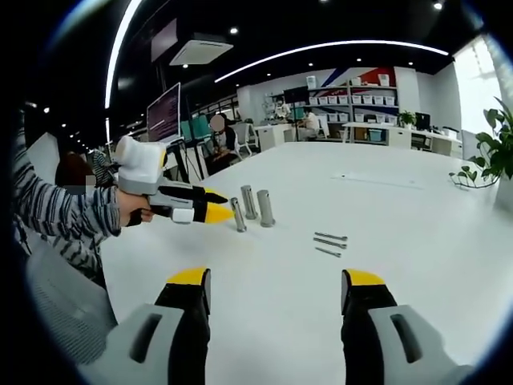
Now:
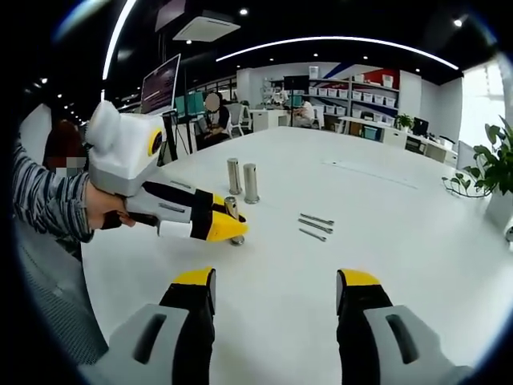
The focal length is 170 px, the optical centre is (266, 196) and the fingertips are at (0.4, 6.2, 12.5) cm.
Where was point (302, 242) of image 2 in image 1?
[317, 260]
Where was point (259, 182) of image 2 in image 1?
[272, 206]
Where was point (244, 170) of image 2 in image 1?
[258, 196]
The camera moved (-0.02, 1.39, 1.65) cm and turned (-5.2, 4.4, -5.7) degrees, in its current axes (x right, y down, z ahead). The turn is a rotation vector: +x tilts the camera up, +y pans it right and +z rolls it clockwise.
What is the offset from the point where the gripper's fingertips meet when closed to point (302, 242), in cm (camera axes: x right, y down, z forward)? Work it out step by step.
Match in image 1: (317, 260)
Lens distortion: small
Without the rotation = (317, 260) rotated by (5.2, -4.4, 5.7) degrees = (296, 246)
Disparity in x = 296 − 302 = -6 px, too small to triangulate
Estimated depth ≈ 20.5 cm
Right of the camera ≈ 4.5 cm
Down from the camera ≈ 5.8 cm
Offset = (right, down, depth) − fingertips = (4.5, 5.8, 20.5) − (0.4, 6.2, 12.5) = (4.1, -0.4, 8.0) cm
If I closed now, would that point be between the fingertips? no
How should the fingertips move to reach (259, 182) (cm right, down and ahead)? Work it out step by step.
Match in image 1: (272, 206)
Lens distortion: small
Without the rotation = (272, 206) rotated by (5.2, -4.4, 5.7) degrees = (259, 190)
Disparity in y = 190 − 182 = 8 px, too small to triangulate
Estimated depth ≈ 35.4 cm
Right of the camera = (x − centre x) × depth ÷ focal length = (259 − 266) × 35.4 ÷ 170 = -1.5 cm
Down from the camera = (y − centre y) × depth ÷ focal length = (182 − 196) × 35.4 ÷ 170 = -2.9 cm
Offset = (right, down, depth) − fingertips = (-1.5, -2.9, 35.4) − (0.4, 6.2, 12.5) = (-1.9, -9.1, 22.9) cm
If I closed now, would that point be between the fingertips? no
